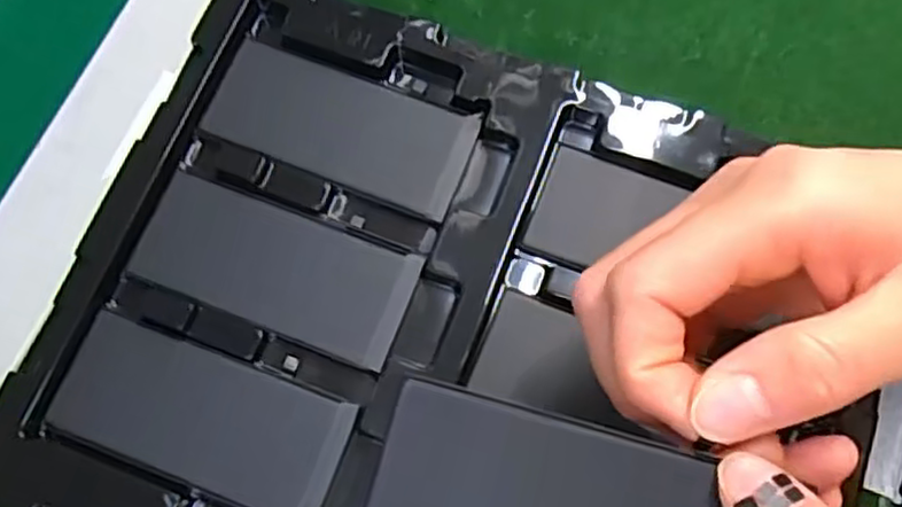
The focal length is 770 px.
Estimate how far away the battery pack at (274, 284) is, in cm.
27.7
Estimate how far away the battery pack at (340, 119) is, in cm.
29.2
